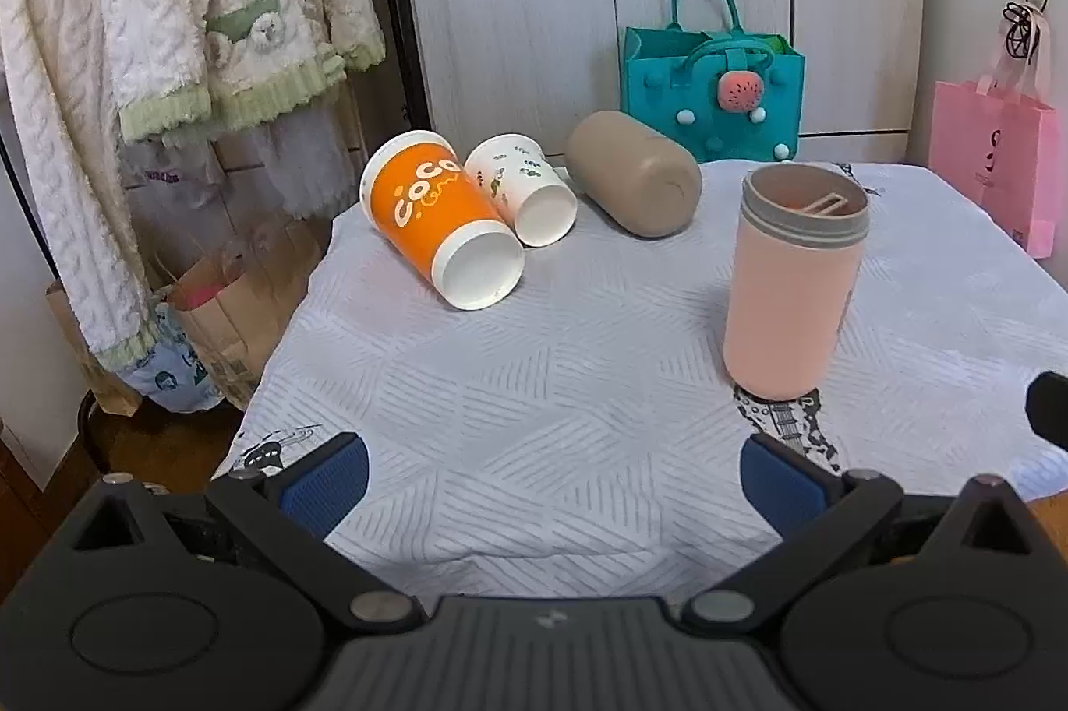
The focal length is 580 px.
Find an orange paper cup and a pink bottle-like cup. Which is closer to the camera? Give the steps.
Orange paper cup: pixel (417, 195), depth ≈ 37.7 cm
Pink bottle-like cup: pixel (803, 230), depth ≈ 22.4 cm
Depths: 22.4 < 37.7
Answer: pink bottle-like cup
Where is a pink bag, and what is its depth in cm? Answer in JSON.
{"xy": [993, 135], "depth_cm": 76.9}
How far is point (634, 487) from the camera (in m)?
0.251
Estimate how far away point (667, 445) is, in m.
0.271
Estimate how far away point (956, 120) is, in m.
0.845
